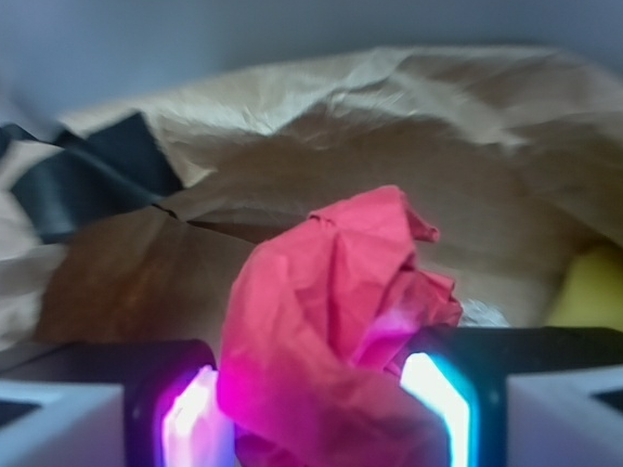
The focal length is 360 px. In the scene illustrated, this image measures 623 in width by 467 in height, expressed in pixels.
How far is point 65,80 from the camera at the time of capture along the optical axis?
0.581ft

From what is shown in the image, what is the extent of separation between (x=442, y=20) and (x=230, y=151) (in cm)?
6.7

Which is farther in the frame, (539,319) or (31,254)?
(539,319)

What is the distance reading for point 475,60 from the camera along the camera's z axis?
0.279ft

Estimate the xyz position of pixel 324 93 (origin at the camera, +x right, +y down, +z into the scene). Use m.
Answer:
(0.003, -0.034, 0.086)

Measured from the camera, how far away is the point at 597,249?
0.415ft

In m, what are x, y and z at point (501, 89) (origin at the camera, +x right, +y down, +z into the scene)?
(0.047, -0.036, 0.088)

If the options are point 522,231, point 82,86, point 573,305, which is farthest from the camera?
point 82,86

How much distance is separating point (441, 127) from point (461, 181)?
5.8 centimetres

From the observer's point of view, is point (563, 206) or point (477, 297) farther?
point (477, 297)

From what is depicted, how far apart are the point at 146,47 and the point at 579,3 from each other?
146 millimetres

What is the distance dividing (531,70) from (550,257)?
0.300 ft

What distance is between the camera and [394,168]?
0.143 m

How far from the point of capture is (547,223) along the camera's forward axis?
13.6 cm

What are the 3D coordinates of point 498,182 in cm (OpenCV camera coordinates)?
(7.1, -1.9, 13.4)

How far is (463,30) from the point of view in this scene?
0.309 ft

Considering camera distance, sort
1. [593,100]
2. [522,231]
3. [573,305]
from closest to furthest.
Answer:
[593,100] < [573,305] < [522,231]

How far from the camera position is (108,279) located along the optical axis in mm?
154

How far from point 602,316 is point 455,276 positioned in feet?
0.191

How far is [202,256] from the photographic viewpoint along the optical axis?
0.609 feet

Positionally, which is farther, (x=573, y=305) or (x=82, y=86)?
(x=82, y=86)

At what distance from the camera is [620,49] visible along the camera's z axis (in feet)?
0.272

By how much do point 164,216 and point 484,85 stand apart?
139 mm
